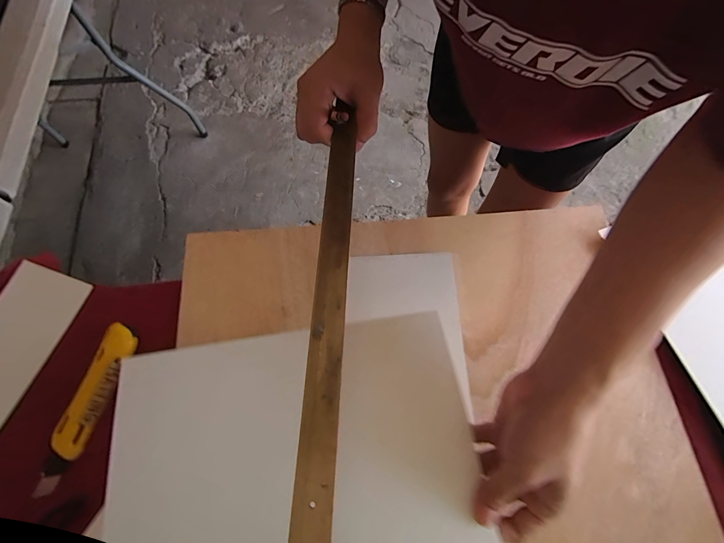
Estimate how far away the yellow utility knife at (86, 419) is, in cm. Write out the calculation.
Edge pixels: (128, 327), (38, 498)
True size across the view ≈ 19.2 cm
Size in the image = √((128 - 38)² + (498 - 327)²) = 193 px
Focal length ≈ 340 px
Distance from the camera = focal length × true size / size in the image = 340 × 19.2 / 193 = 33.8 cm
